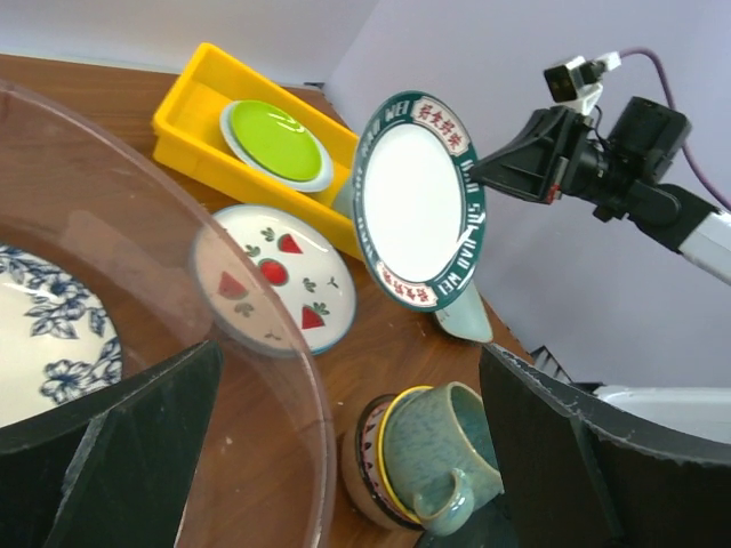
Could you check which is nearer to the camera, the surface at x=330, y=134 or the surface at x=251, y=163?
Answer: Going with the surface at x=251, y=163.
What's the depth of the surface at x=683, y=136 in this frame?
Answer: The surface at x=683, y=136 sits about 18.6 inches away.
Farther one, the surface at x=22, y=142 or the surface at x=585, y=457?
Answer: the surface at x=22, y=142
Report the depth value at the surface at x=656, y=30.
Answer: 26.1 inches, roughly.
Estimate how far from the lens the surface at x=567, y=31 is.
Answer: Depth: 28.5 inches.
